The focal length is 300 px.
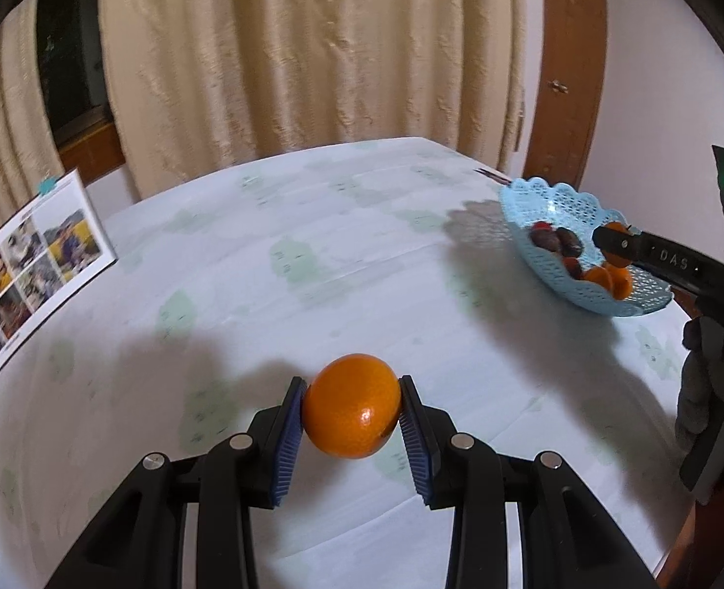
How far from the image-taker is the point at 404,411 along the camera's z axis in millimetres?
102

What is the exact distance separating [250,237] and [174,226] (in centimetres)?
13.3

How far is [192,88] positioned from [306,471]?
2.113 ft

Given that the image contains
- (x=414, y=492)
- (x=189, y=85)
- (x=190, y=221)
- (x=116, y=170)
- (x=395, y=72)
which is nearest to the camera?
(x=414, y=492)

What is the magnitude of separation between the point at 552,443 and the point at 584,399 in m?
0.05

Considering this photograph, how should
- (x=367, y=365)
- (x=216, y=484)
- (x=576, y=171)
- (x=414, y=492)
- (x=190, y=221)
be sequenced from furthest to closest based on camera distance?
1. (x=576, y=171)
2. (x=190, y=221)
3. (x=414, y=492)
4. (x=367, y=365)
5. (x=216, y=484)

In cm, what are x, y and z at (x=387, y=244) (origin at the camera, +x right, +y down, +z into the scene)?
(2.5, -4.8, 28.9)

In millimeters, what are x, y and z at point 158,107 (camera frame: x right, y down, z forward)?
(-419, -399, 430)

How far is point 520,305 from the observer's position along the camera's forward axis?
0.757 feet

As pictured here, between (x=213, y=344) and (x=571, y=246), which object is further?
(x=571, y=246)

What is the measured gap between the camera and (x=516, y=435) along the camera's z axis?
15.4 centimetres

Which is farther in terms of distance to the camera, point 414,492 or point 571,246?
point 571,246

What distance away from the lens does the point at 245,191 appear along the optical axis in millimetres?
385

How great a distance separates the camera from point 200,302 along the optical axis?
9.30 inches

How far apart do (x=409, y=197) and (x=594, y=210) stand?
0.810 ft

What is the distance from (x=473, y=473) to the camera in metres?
0.06

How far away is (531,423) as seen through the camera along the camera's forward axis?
6.22 inches

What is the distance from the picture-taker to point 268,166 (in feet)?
1.40

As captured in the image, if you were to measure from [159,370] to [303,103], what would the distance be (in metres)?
0.69

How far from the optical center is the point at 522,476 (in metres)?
0.07

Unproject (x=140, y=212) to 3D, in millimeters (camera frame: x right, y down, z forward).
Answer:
(-325, -126, 343)

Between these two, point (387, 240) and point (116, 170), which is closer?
point (387, 240)

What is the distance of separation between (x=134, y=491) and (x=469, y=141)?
107.0cm
